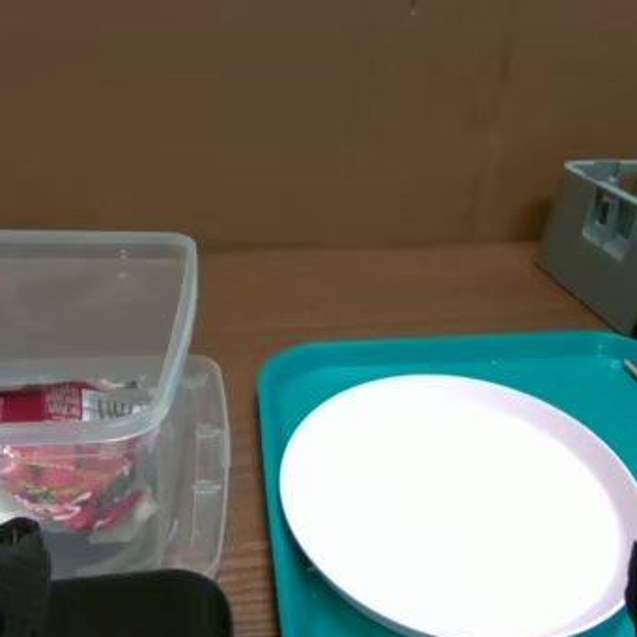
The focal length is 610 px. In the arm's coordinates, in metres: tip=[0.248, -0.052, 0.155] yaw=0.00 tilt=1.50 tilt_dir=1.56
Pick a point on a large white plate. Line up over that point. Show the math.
Large white plate: pixel (466, 507)
Going straight down, the gripper lands: below the picture
Gap right in the picture: about 0.077 m
Gap up in the picture: about 0.167 m
Picture right, in the arm's axes = (cos(yaw), sin(yaw)) = (cos(0.00), sin(0.00)) = (1.000, 0.000)
Picture up, in the arm's axes = (-sin(yaw), cos(yaw)) = (0.000, 1.000)
Move = gap right * picture right + gap up * picture up = 0.077 * (1.000, 0.000) + 0.167 * (0.000, 1.000) = (0.077, 0.167) m
Goal = tip + move = (0.248, -0.052) + (0.077, 0.167) = (0.325, 0.115) m
Length of the move = sqrt(0.077^2 + 0.167^2) = 0.184 m
Already lined up (within 0.02 m)? 0.184 >= 0.02, so no
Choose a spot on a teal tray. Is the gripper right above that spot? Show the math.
Teal tray: pixel (561, 365)
Going straight down, the gripper lands: below the picture
Gap right in the picture: about 0.176 m
Gap up in the picture: about 0.317 m
Picture right, in the arm's axes = (cos(yaw), sin(yaw)) = (cos(0.00), sin(0.00)) = (1.000, 0.000)
Picture up, in the arm's axes = (-sin(yaw), cos(yaw)) = (0.000, 1.000)
Move = gap right * picture right + gap up * picture up = 0.176 * (1.000, 0.000) + 0.317 * (0.000, 1.000) = (0.176, 0.317) m
Goal = tip + move = (0.248, -0.052) + (0.176, 0.317) = (0.424, 0.265) m
Length of the move = sqrt(0.176^2 + 0.317^2) = 0.363 m
Lined up (within 0.02 m)? 0.363 >= 0.02, so no
